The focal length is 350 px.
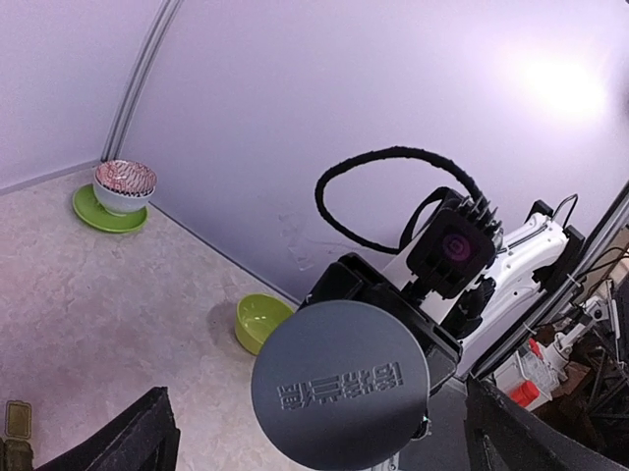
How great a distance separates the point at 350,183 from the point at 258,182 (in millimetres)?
186

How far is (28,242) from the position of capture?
15.92 inches

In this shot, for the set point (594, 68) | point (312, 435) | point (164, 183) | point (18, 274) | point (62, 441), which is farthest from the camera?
point (164, 183)

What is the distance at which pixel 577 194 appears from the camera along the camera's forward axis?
1.828 ft

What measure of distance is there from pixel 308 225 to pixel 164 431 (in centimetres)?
62.4

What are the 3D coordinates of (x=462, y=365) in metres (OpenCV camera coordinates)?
(0.351, 0.310, 0.743)

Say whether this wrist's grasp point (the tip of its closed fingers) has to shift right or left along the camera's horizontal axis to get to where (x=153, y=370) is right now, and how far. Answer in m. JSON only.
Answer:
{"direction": "left", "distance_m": 0.207}

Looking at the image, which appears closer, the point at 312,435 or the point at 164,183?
the point at 312,435

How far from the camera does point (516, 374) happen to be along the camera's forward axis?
72.7 cm

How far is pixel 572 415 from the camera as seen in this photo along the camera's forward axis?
79.81 inches

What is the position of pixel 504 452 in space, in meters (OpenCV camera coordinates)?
(0.050, 0.057, 0.069)

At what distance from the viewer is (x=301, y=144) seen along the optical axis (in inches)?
25.66

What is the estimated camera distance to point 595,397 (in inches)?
94.42

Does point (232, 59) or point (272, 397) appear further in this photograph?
point (232, 59)

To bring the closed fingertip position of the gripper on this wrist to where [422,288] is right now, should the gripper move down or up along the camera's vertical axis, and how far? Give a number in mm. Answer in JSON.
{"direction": "up", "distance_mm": 19}

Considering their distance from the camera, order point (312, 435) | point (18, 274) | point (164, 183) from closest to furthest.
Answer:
point (312, 435), point (18, 274), point (164, 183)

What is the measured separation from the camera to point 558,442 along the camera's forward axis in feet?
0.176

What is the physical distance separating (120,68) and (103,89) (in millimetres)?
58

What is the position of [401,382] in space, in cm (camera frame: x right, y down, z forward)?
(2.3, 4.0, 8.7)

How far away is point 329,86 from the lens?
1.978 ft

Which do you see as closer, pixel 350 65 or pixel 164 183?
pixel 350 65

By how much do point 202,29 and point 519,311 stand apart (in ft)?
2.982

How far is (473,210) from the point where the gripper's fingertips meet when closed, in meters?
0.113

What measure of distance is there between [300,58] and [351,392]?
0.633m

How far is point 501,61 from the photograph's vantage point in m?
0.515

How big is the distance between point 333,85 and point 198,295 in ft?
1.451

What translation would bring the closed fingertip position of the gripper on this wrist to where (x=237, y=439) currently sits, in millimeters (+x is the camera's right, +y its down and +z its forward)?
(-98, 200, 277)
